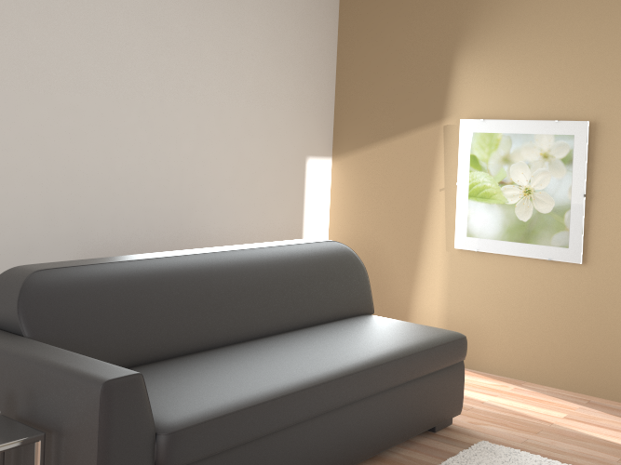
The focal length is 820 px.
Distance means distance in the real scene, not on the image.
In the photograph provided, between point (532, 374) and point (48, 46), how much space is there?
3271 mm

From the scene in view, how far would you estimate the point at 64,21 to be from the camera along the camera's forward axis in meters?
3.95

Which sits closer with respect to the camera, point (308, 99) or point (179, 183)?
point (179, 183)

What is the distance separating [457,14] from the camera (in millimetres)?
5090

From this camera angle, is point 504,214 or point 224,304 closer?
point 224,304

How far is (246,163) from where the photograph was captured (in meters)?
5.07

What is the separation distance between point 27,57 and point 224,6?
4.49 ft

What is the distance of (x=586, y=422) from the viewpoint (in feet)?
13.9

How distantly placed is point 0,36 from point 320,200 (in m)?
2.58

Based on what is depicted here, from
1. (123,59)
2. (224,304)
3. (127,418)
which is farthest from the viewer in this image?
(123,59)

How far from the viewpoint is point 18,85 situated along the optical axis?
380 cm

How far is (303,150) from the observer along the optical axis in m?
5.50

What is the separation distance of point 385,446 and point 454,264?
1876mm

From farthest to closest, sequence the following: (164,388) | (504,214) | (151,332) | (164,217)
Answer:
(504,214) > (164,217) > (151,332) > (164,388)

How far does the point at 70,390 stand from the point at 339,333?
1650 mm

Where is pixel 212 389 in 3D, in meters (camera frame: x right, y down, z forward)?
(-0.34, 0.54, 2.90)

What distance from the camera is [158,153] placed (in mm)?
4511

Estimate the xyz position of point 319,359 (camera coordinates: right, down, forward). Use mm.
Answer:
(38, 513, 3369)

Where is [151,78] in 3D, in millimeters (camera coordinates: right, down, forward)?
(-864, -837, 4413)

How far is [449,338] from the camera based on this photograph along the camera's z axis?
12.9 ft

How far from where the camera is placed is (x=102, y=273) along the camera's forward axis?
126 inches

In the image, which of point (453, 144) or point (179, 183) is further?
point (453, 144)

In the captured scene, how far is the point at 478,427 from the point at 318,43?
2769 mm
